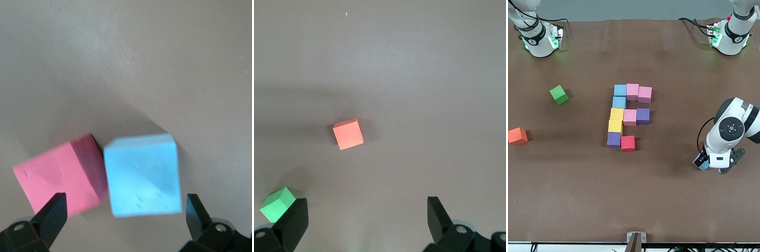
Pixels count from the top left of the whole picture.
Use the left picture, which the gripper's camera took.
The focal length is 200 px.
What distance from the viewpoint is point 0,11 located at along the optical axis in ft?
0.771

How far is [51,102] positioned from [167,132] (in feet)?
0.443

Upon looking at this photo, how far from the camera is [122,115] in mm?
227

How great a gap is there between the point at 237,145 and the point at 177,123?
0.069 meters

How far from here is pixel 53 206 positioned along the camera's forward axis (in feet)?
0.432

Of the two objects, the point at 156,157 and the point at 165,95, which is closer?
the point at 156,157

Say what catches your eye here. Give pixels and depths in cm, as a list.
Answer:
- light blue cube (142,175): 17.0 cm
- pink cube (58,178): 17.9 cm

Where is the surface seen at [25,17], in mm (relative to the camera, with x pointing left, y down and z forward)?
(111, -120, 232)

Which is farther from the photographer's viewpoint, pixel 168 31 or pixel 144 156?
pixel 168 31

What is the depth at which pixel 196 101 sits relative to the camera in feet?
0.705

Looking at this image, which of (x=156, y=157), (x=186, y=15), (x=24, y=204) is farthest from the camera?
(x=24, y=204)

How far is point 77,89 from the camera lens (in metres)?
0.231

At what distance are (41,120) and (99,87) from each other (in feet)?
0.256

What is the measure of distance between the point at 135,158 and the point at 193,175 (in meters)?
0.090

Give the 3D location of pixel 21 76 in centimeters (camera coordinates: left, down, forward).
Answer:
(11.9, -5.6, 23.9)

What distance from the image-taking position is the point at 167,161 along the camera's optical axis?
16.6cm

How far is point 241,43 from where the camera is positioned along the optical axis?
20.3 centimetres

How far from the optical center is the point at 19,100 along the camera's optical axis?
0.242 meters
